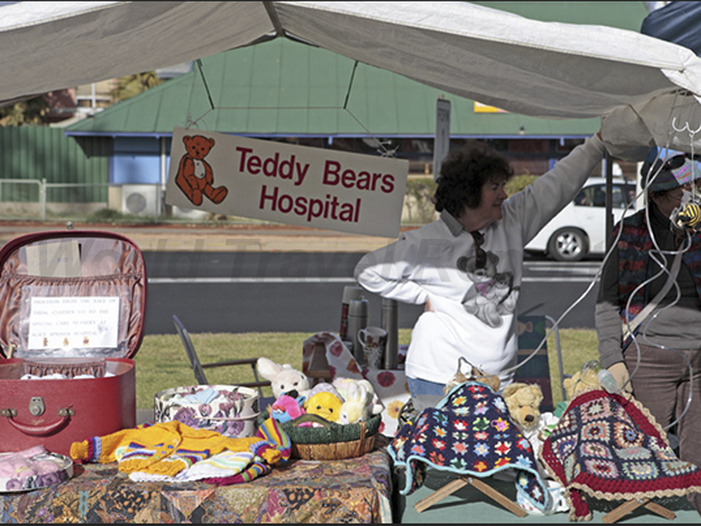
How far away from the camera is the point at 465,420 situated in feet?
8.75

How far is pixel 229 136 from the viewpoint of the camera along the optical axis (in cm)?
371

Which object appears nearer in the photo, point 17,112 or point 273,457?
point 273,457

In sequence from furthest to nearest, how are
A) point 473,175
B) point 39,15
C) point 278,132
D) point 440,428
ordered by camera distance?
point 278,132 > point 473,175 > point 440,428 > point 39,15

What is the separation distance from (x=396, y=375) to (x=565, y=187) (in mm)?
1203

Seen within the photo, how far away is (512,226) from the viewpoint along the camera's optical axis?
133 inches

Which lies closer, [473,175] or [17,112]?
[473,175]

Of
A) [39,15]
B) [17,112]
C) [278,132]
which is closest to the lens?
[39,15]

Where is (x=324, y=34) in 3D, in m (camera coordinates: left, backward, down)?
(0.09, -2.80, -0.82)

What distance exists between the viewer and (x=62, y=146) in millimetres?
22882

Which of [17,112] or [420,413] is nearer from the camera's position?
[420,413]

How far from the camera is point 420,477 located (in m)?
2.73

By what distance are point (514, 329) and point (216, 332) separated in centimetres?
560

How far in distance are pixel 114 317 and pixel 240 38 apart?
1.25m

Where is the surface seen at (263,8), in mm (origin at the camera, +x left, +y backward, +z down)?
(300, -2671, -874)

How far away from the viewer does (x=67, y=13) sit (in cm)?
222

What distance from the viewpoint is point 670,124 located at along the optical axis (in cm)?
285

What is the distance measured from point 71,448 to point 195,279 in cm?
999

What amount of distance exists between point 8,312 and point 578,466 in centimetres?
227

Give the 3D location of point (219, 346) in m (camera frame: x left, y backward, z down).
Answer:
(1.27, -7.56, 0.81)

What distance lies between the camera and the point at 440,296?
3.28 metres

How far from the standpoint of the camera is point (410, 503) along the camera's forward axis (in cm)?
267

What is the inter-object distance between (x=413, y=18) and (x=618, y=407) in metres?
1.52
